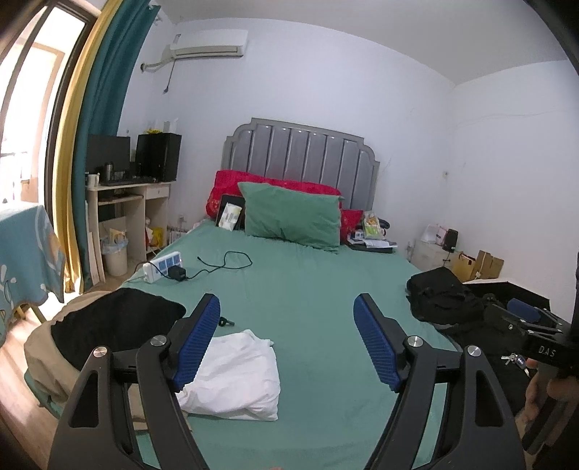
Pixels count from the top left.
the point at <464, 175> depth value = 191 cm
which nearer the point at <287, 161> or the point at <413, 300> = the point at <413, 300>
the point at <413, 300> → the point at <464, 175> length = 213 cm
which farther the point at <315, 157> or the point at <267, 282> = the point at <315, 157>
